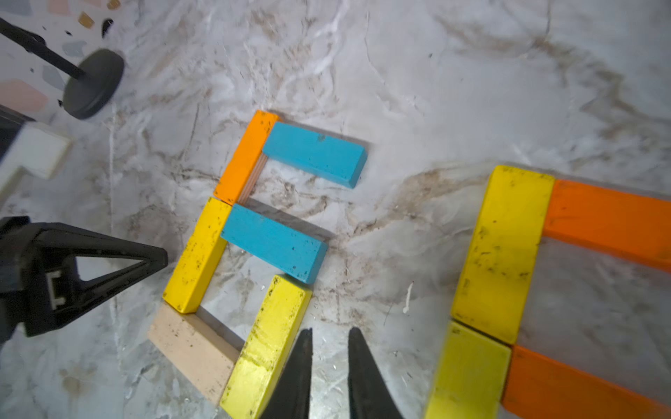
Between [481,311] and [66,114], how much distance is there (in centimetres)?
61.6

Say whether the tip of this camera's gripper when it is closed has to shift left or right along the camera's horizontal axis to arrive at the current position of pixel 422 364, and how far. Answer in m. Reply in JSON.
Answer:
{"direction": "right", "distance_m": 0.054}

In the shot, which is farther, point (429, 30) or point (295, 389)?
point (429, 30)

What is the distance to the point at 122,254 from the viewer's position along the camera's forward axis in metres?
0.19

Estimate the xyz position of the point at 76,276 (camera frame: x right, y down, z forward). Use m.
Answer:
(-0.201, 0.051, 0.186)

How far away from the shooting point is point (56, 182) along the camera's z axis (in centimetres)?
34.2

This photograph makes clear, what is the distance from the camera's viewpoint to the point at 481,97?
0.566 ft

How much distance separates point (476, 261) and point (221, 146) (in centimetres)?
24.6

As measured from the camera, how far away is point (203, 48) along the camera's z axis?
30.8cm

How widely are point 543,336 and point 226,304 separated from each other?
21.2cm

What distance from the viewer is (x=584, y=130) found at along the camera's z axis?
14.6cm

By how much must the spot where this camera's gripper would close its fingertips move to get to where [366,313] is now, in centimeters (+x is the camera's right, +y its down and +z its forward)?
(2.3, 1.6, 6.4)

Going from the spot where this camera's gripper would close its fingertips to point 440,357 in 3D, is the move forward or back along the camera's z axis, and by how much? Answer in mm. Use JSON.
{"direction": "forward", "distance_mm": 33}

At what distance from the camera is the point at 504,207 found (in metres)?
0.14

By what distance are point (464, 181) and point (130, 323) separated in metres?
0.31

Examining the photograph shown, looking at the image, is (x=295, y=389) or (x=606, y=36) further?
(x=606, y=36)

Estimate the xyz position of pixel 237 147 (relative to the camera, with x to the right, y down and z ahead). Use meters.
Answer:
(-0.087, -0.053, 0.220)

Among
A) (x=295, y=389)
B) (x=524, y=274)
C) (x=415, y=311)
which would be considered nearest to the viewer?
(x=295, y=389)

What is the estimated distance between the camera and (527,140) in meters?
0.15

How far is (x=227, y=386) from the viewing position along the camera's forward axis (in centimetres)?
16.2

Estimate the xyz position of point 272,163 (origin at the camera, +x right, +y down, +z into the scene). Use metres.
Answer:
(-0.054, -0.038, 0.219)

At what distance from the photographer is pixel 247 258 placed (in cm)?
20.1

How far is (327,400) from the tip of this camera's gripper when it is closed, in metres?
0.09

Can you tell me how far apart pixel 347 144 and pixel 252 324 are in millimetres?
150

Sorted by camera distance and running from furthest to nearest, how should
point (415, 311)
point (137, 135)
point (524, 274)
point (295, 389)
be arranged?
point (137, 135)
point (415, 311)
point (524, 274)
point (295, 389)

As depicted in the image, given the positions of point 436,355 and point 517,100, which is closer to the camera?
point 436,355

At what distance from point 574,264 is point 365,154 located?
137 millimetres
